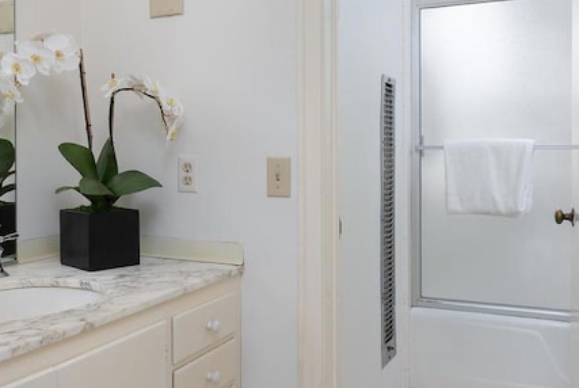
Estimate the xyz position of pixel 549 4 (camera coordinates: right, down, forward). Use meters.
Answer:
(1.26, -0.92, 2.91)

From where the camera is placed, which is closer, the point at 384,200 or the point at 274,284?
the point at 274,284

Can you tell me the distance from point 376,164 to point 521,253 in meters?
1.11

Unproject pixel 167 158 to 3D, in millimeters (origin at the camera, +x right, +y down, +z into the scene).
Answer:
(-377, -111, 1804)

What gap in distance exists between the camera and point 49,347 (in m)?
1.05

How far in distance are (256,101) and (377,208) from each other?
3.19 ft

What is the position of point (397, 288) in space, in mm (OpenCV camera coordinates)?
(500, 435, 2809)

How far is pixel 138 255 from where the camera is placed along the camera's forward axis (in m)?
1.69

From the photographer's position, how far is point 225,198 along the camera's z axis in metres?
1.73

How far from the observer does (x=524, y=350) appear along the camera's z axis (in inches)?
111

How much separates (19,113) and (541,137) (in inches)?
95.5

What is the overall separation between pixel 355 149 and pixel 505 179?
1.13 m

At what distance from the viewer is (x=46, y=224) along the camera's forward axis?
179 cm

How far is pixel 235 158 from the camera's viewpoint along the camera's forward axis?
171cm

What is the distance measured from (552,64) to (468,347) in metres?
1.43

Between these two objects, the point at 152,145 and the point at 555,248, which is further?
the point at 555,248

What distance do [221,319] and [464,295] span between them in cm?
181

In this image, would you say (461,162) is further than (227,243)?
Yes

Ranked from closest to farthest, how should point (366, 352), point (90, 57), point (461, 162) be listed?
point (90, 57)
point (366, 352)
point (461, 162)

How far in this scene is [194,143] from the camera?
176 cm

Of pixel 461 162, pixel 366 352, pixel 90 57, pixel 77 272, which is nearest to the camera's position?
pixel 77 272

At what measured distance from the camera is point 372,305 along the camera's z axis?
241 cm

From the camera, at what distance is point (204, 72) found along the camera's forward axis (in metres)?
1.74
